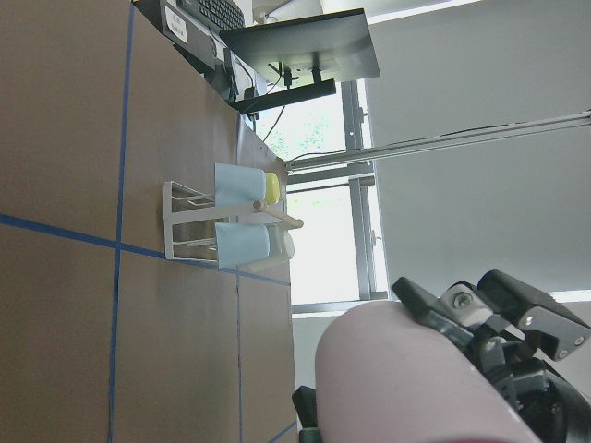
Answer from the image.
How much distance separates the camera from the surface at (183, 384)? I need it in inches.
It's about 28 inches away.
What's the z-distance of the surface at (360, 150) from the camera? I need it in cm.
Somewhere near 134 centimeters.
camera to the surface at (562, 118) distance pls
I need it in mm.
Somewhere near 1196 millimeters.
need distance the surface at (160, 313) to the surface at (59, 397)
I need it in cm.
~21 centimeters
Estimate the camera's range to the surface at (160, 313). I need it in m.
Looks like 0.67 meters.
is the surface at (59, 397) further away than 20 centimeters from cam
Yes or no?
Yes.
